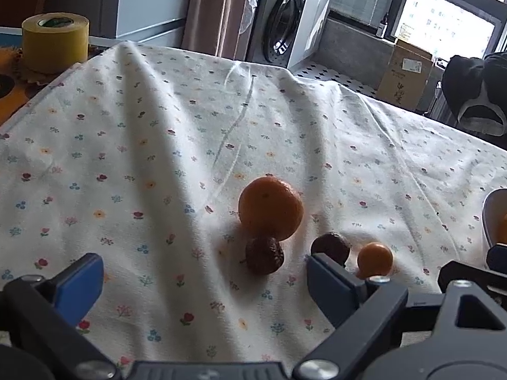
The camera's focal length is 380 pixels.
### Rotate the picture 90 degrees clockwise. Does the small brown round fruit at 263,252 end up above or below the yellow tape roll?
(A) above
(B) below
B

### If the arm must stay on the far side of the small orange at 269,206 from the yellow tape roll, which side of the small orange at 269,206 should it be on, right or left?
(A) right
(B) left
A

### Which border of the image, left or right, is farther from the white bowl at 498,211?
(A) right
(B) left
B

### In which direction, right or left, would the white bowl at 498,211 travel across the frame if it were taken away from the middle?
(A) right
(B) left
A

